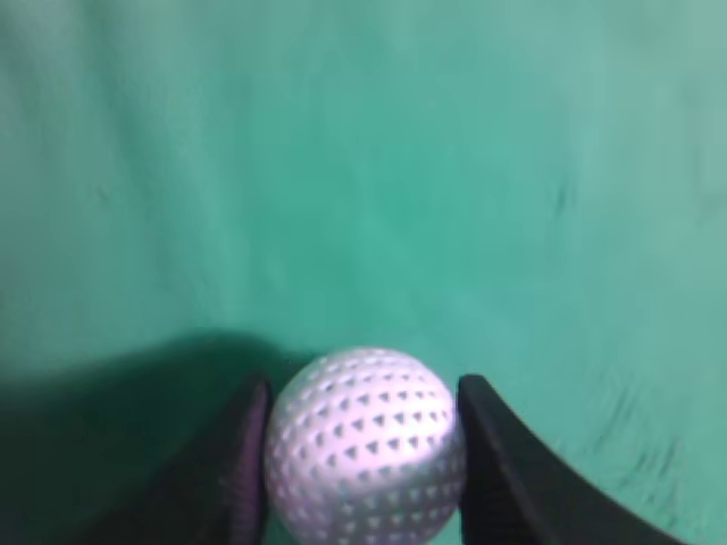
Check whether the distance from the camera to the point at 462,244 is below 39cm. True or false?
true
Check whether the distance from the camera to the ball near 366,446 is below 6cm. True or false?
false
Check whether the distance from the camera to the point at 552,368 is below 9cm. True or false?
false
